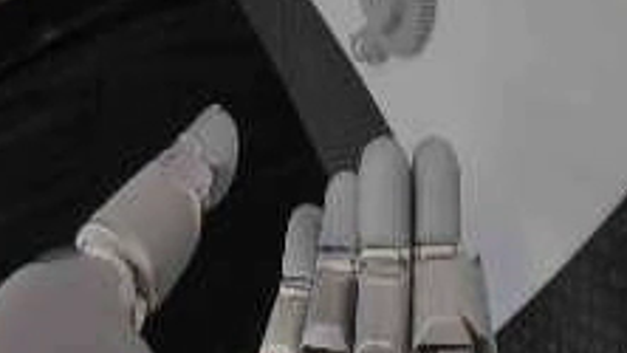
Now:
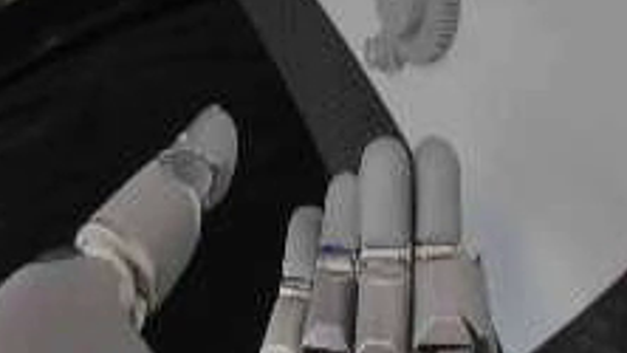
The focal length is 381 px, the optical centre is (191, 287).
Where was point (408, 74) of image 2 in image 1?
[390, 67]
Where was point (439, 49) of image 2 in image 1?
[418, 42]
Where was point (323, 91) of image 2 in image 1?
[315, 86]
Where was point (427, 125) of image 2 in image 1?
[410, 116]
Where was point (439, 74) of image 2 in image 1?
[418, 66]
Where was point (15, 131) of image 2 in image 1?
[12, 127]
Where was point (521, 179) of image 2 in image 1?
[494, 163]
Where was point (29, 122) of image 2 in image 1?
[26, 118]
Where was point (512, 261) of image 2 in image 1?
[488, 240]
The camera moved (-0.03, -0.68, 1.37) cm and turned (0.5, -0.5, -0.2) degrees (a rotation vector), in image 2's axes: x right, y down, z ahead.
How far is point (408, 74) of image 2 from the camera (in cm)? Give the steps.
In image 1: (390, 67)
Lens distortion: too large to triangulate
Estimated depth ≈ 19.6 cm
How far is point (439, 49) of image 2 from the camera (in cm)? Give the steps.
In image 1: (418, 42)
Lens distortion: too large to triangulate
Estimated depth ≈ 15.0 cm
